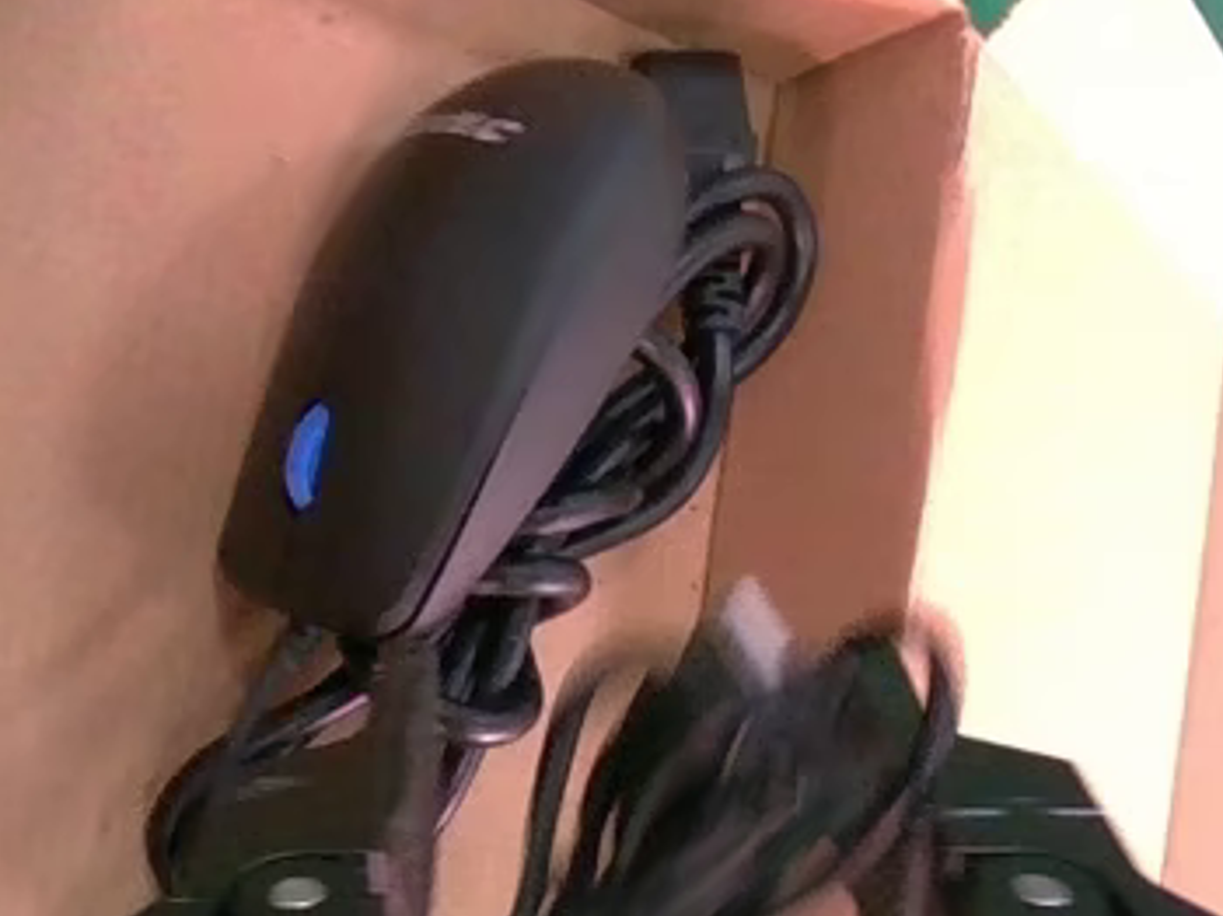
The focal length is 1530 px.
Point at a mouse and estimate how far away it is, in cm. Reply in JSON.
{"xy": [497, 253], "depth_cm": 23.3}
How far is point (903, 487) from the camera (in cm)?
29.1
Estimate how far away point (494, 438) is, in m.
0.232
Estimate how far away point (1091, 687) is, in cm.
39.0
